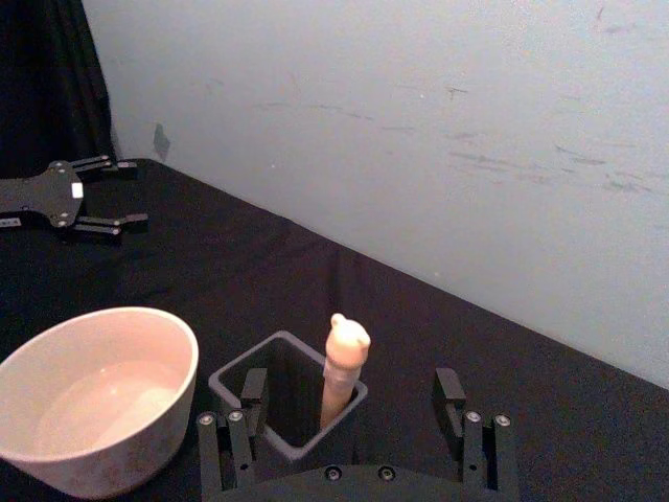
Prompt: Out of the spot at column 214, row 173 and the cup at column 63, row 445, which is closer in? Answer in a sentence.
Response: The cup at column 63, row 445 is closer.

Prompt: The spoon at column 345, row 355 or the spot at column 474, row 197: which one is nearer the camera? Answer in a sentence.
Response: The spoon at column 345, row 355 is nearer.

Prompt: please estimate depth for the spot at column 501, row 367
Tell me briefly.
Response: About 378mm from the camera.

